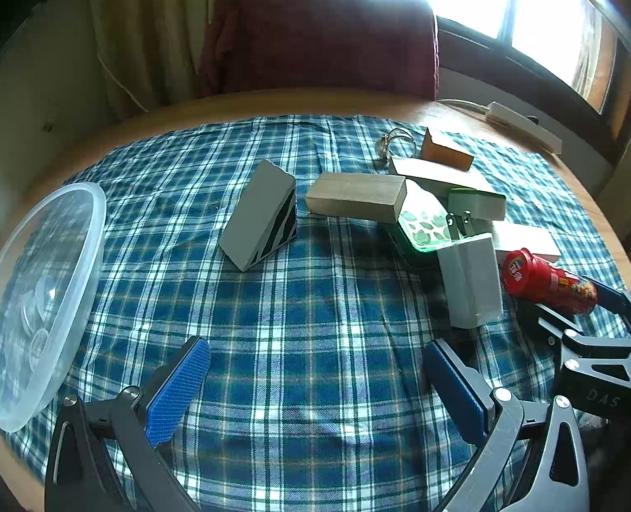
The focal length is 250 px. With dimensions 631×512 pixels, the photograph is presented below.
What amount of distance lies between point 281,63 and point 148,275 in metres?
0.456

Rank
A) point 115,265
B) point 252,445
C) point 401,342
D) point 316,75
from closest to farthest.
point 252,445 → point 401,342 → point 115,265 → point 316,75

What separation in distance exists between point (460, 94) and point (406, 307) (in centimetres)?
69.7

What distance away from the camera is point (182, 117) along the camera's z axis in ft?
0.990

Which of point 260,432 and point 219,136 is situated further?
point 219,136

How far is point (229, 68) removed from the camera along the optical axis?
394mm

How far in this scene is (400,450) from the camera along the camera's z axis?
0.265 ft

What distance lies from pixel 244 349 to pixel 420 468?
0.101 m

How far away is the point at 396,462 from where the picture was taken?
0.254ft

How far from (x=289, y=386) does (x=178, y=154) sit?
24.8 centimetres

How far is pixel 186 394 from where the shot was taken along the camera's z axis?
3.11 inches

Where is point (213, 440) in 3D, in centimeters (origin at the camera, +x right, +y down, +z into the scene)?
(-4.5, 8.1, 8.2)

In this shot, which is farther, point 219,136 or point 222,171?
point 219,136

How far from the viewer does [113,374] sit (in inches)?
3.69

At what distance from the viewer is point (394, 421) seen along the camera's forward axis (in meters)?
0.090

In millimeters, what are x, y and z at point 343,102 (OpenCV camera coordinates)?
(40, -227, 320)

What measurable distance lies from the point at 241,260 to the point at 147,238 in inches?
3.30

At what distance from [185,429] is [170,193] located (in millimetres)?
176

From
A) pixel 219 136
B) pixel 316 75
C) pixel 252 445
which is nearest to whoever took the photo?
pixel 252 445

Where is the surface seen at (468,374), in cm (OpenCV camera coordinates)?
(5.6, 4.3, 7.2)

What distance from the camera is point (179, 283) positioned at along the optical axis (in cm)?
13.2

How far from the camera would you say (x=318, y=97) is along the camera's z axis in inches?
13.03

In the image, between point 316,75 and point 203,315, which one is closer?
point 203,315
